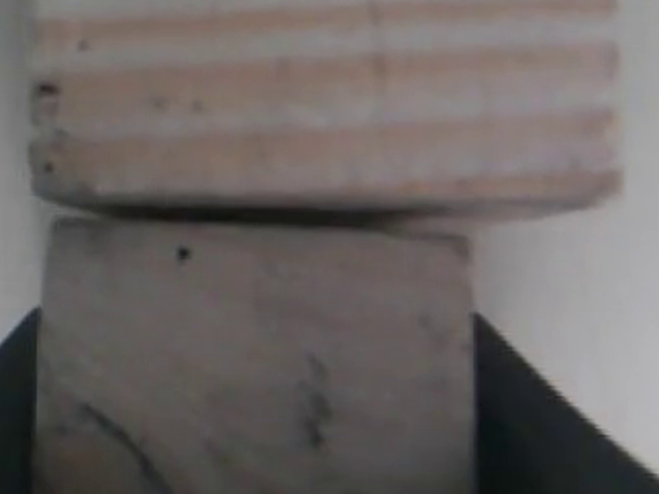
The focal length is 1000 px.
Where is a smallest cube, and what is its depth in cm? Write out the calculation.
Pixel: (254, 441)
Opposite edges: (35, 425), (474, 425)
Apparent size = 474 - 35 = 439 px
Actual size ≈ 3.7 cm
Distance from the camera = focal length * actual size / apparent size = 1000 * 3.7 / 439 = 8.4 cm
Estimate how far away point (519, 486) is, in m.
0.080
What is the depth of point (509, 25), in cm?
8.2
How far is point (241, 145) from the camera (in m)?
0.082
